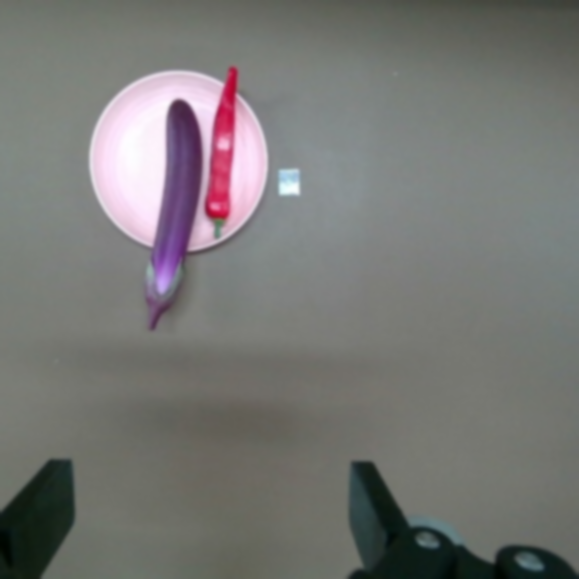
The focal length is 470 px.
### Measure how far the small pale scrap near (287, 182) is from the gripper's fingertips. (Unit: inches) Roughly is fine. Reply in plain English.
The small pale scrap near (287, 182) is 17 inches away.

